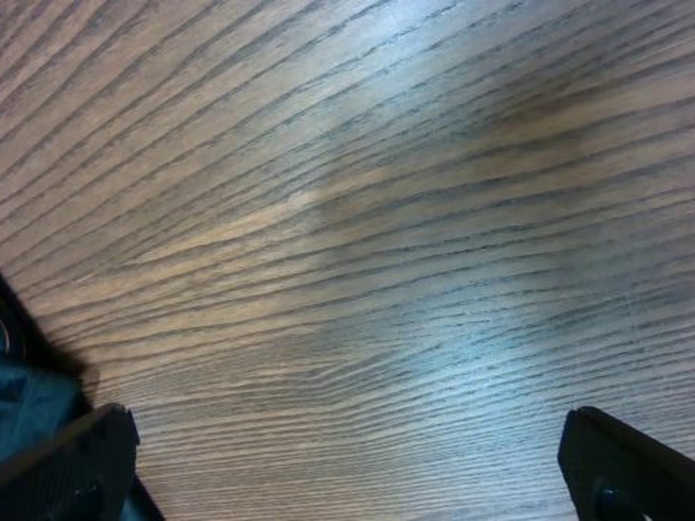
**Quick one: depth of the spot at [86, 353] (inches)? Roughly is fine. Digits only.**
9

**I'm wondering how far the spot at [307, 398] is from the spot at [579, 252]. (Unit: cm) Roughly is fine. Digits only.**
13

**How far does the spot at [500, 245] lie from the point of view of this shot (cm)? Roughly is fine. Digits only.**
16

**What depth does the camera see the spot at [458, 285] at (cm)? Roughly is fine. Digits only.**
17

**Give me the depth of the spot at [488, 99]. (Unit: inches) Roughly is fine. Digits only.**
6

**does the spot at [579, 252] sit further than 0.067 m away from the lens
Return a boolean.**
True

